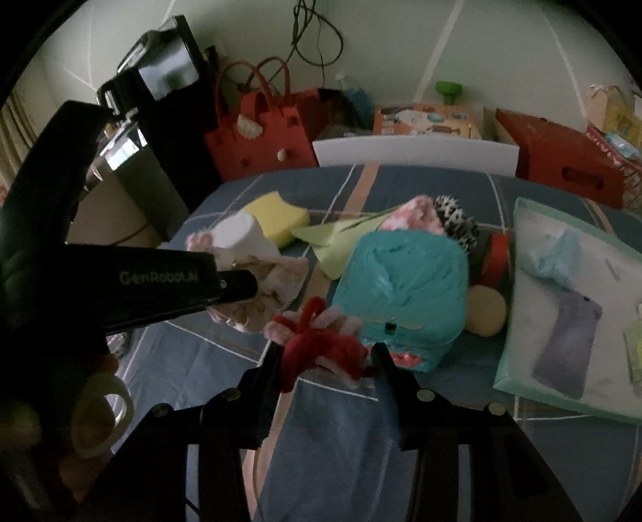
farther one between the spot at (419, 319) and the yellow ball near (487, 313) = The yellow ball near (487, 313)
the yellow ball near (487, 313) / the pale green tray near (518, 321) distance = 35 mm
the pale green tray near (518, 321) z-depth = 165 mm
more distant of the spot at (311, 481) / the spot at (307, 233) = The spot at (307, 233)
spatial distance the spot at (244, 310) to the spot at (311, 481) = 138 mm
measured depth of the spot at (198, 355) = 236 mm
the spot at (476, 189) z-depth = 284 mm
